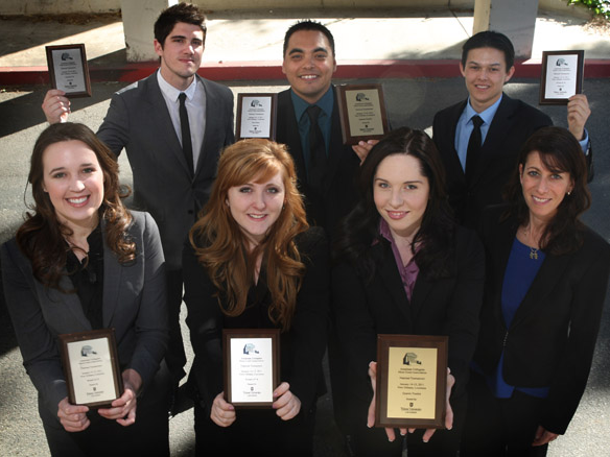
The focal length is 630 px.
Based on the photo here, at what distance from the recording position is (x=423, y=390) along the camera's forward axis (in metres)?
2.66

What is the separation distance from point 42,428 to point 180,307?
1178 millimetres

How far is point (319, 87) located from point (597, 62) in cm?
673

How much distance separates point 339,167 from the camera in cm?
401

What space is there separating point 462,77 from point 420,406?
7264mm

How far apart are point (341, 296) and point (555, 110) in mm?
5975

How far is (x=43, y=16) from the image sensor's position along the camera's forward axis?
38.2ft

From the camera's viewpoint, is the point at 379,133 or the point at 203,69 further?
the point at 203,69

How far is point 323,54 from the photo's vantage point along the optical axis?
13.2 feet

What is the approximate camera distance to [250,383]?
2788mm

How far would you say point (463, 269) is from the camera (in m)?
3.03

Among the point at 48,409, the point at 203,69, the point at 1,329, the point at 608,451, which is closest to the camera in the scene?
the point at 48,409

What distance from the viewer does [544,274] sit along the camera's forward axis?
2992mm

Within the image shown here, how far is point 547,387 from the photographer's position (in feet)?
10.3

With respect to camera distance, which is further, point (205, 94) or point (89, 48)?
point (89, 48)

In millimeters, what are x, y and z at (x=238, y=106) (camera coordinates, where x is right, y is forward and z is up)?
(-400, 3808, 734)

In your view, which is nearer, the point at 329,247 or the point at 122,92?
the point at 329,247

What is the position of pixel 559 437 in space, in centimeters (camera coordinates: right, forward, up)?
(154, 382, -127)

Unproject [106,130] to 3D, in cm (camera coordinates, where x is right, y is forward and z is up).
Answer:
(-127, 404, 63)

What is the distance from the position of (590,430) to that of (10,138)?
23.4ft

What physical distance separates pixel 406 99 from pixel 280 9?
4.59m

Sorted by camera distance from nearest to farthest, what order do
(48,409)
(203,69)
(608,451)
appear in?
(48,409) < (608,451) < (203,69)

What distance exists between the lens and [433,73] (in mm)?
9158
